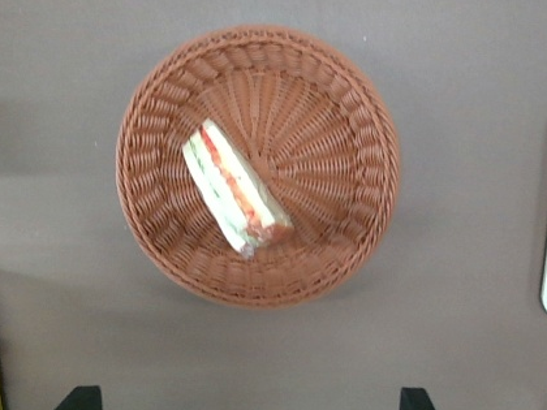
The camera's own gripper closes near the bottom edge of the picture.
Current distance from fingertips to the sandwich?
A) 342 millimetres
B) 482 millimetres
A) 342 millimetres
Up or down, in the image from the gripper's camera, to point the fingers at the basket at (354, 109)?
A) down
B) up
B) up
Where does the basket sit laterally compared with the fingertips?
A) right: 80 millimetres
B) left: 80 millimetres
A) right: 80 millimetres
